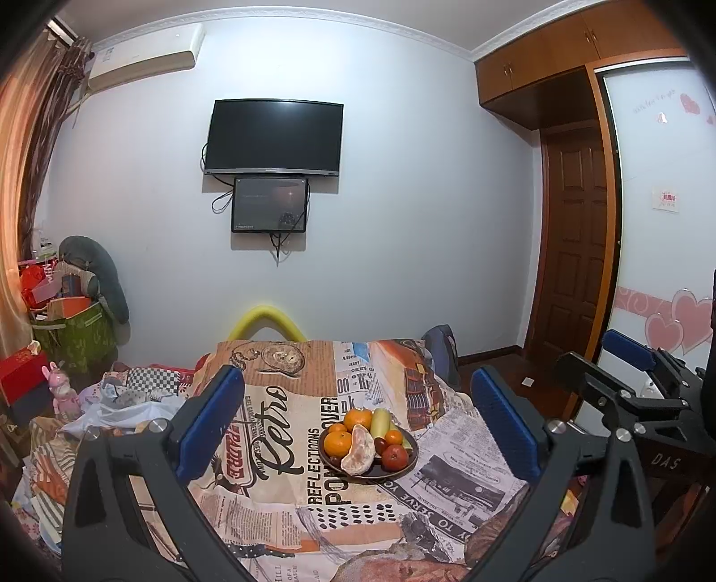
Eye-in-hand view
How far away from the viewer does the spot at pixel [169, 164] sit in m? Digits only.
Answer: 1.14
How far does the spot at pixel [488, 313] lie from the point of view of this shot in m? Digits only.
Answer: 2.01
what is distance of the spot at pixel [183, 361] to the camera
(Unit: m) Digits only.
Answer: 1.37
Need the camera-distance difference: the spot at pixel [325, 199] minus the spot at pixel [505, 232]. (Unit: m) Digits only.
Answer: -0.44
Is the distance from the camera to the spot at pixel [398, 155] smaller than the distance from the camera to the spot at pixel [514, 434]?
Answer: no
